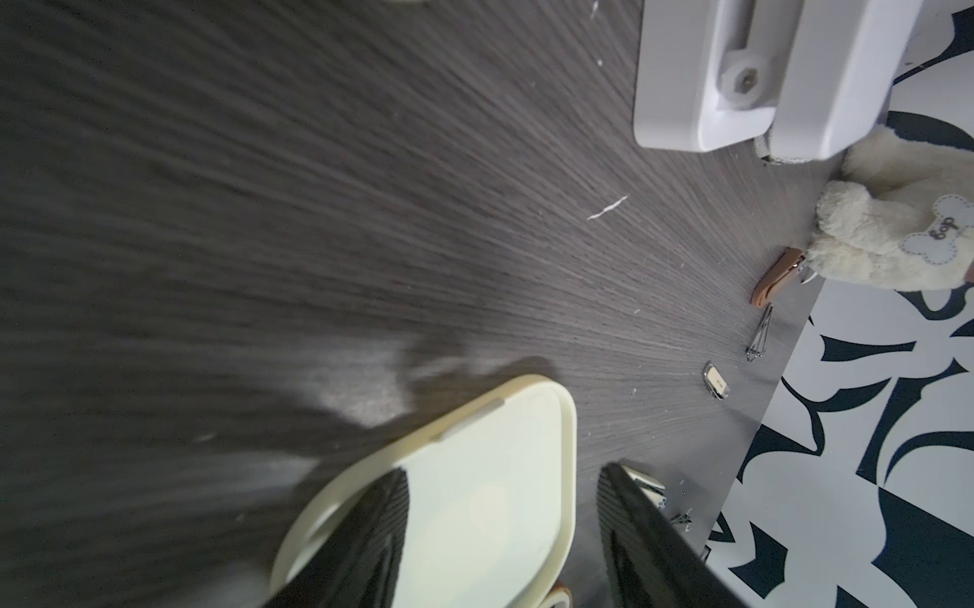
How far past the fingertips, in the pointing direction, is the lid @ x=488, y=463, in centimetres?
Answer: 1.8 centimetres
